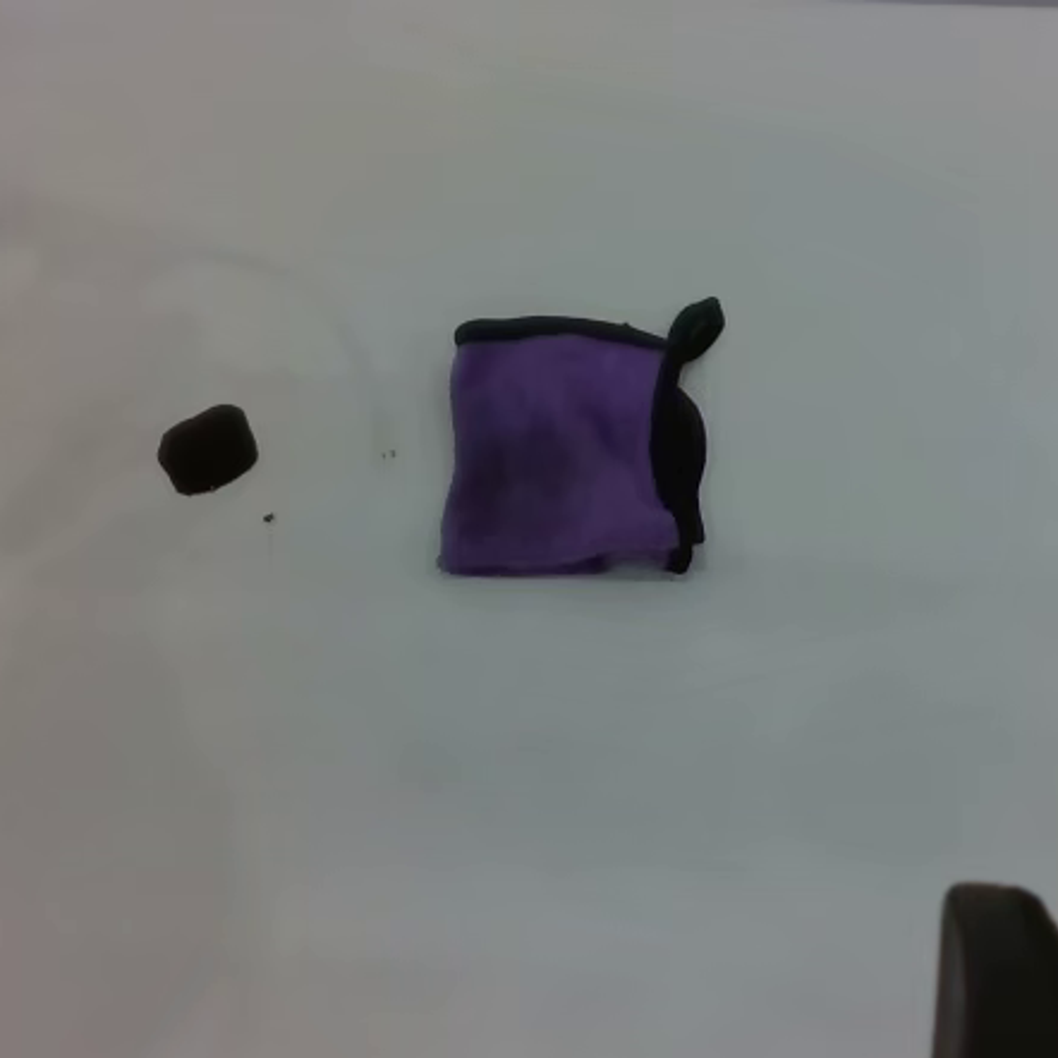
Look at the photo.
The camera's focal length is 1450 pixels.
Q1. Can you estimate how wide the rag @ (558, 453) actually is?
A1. Maybe 10.3 centimeters.

